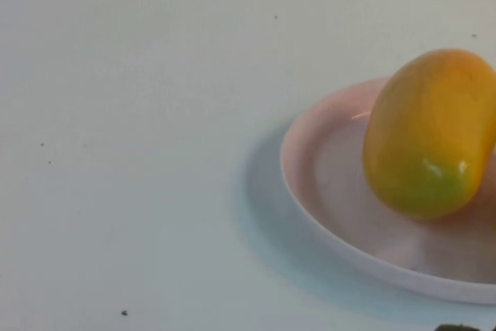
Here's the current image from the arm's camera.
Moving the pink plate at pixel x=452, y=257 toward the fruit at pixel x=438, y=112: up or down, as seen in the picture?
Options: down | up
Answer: up
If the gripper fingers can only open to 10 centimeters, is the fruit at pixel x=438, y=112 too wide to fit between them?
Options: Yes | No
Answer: No
